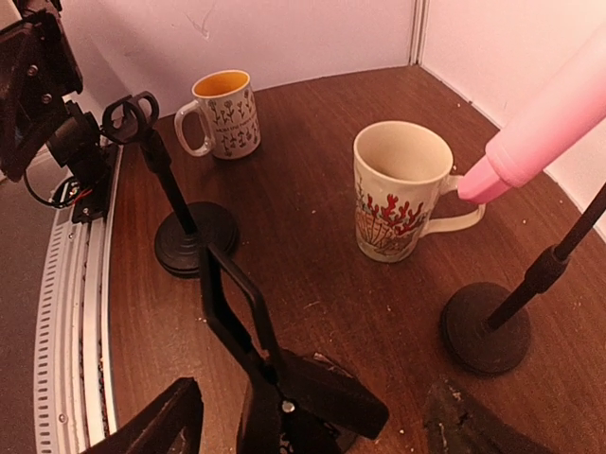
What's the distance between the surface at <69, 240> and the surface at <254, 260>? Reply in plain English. About 30.8 cm apart.
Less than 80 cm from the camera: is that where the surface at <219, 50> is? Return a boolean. true
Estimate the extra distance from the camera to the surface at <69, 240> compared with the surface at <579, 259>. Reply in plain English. It's 5.7 cm deeper.
